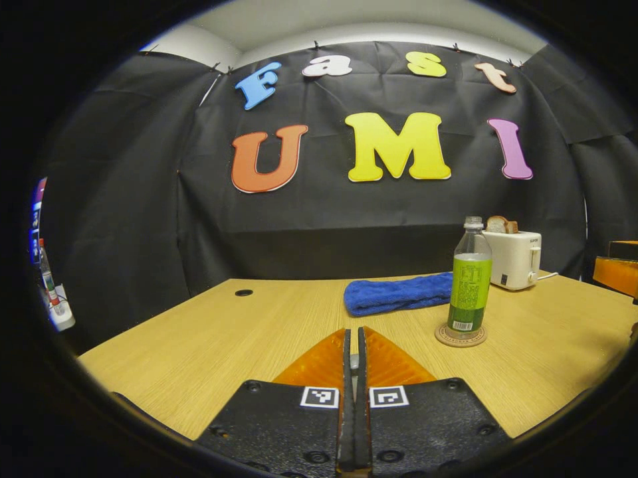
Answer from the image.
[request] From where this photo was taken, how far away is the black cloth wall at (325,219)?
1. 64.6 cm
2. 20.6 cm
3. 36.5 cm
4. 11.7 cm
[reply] 1. 64.6 cm
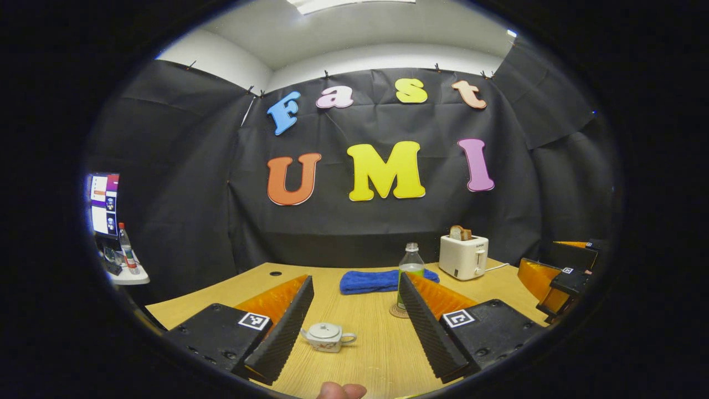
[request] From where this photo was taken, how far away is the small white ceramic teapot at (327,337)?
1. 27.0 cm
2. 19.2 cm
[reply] 2. 19.2 cm
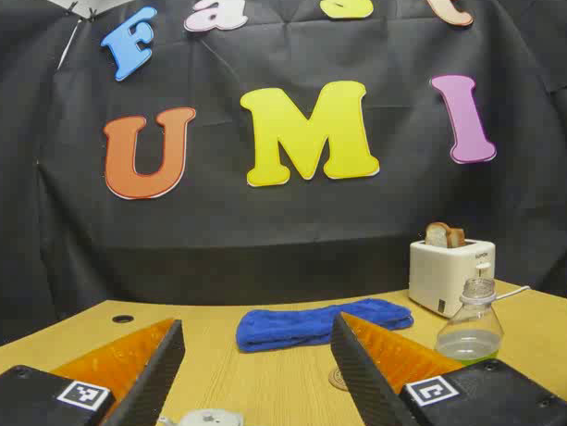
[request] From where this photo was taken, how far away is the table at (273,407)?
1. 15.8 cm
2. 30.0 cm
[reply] 2. 30.0 cm
